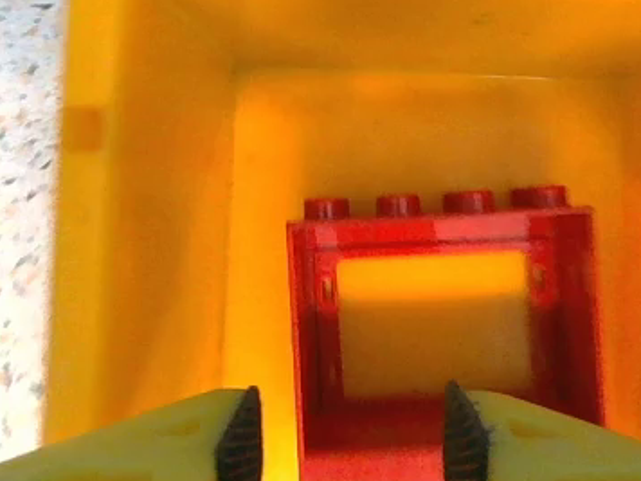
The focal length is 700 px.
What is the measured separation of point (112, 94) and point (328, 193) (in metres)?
0.081

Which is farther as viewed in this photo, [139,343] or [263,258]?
[263,258]

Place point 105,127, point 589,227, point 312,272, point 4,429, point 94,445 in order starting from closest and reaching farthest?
point 94,445 < point 105,127 < point 589,227 < point 312,272 < point 4,429

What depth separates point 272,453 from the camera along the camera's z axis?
182mm

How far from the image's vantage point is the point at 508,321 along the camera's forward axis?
0.578 feet

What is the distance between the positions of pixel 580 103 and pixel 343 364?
89 mm

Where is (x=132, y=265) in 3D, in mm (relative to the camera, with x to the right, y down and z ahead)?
(-30, 4, 115)

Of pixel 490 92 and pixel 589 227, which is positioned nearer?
pixel 589 227

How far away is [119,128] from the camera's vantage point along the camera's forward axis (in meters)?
0.106

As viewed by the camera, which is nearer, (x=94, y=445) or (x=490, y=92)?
(x=94, y=445)

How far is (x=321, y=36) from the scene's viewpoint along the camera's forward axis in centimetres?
14.1

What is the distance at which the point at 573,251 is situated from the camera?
6.10 inches

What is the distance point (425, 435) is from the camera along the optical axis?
0.156 m

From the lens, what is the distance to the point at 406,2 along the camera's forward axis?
0.114 m

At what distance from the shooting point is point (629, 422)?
169 millimetres

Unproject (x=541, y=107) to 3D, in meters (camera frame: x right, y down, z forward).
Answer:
(0.056, -0.034, 0.172)

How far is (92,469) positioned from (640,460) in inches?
2.14

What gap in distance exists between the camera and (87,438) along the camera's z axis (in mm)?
77

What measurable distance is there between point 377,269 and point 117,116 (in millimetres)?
89

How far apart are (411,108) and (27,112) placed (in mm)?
102

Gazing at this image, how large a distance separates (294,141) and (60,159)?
3.15 inches

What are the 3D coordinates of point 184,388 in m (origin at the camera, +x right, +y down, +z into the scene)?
(-0.028, 0.030, 0.149)

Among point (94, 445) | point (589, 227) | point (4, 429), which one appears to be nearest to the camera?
point (94, 445)
